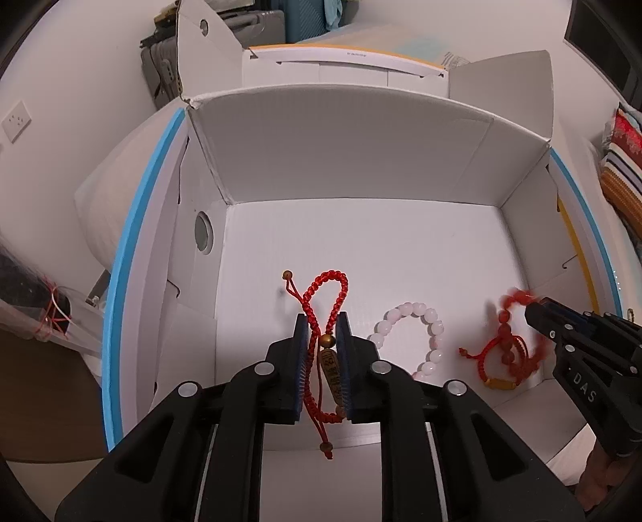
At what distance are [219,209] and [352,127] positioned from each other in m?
0.135

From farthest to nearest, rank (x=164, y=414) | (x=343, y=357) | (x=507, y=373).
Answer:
(x=507, y=373) > (x=343, y=357) > (x=164, y=414)

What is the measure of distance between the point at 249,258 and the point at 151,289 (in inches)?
4.48

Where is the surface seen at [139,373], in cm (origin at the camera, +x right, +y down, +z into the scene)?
(-7.8, 4.8, 7.8)

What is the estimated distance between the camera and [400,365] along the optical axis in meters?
0.173

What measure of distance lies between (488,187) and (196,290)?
0.979 ft

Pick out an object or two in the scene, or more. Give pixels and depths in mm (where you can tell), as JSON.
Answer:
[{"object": "yellow bead", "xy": [500, 384], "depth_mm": 160}, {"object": "open white cardboard box", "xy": [361, 133], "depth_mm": 166}, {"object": "red braided cord bracelet", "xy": [325, 289]}]

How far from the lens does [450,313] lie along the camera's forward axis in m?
0.192

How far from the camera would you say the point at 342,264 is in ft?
0.683

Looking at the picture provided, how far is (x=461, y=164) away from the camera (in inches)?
7.54

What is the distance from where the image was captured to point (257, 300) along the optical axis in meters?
0.193

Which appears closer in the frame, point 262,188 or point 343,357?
point 343,357

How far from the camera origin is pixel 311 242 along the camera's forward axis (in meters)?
0.216

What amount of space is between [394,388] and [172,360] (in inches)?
4.54

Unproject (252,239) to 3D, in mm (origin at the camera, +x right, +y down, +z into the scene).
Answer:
(-60, -22, 215)

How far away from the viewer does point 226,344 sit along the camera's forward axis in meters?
0.178

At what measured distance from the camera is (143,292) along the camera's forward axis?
0.297ft
